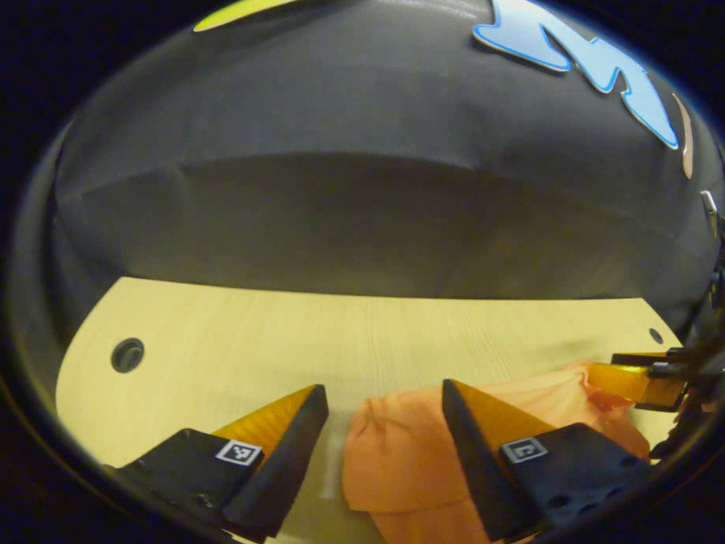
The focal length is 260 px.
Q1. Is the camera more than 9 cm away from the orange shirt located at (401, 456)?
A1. Yes

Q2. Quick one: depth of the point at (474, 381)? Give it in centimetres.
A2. 22.0

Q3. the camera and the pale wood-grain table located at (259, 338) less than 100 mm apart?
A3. No

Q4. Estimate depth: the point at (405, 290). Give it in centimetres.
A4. 32.3

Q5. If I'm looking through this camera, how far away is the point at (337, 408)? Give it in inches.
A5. 7.6

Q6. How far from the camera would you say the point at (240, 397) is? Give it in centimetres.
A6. 18.8

